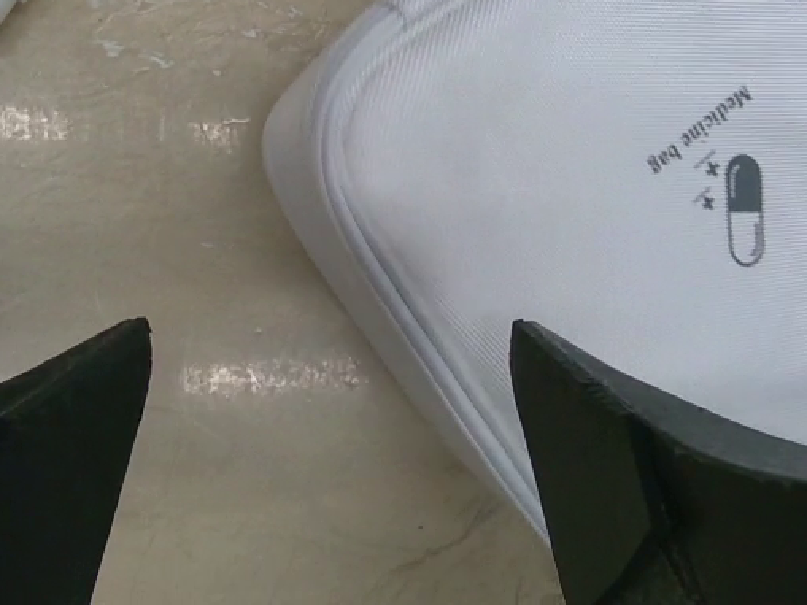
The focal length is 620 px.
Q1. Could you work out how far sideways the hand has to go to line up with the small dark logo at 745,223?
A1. 6.0 inches right

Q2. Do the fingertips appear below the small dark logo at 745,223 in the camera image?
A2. yes

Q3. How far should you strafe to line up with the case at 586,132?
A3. 3.3 inches right

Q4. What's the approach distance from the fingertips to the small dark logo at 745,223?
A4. 2.9 inches

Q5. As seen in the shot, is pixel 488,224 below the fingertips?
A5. no

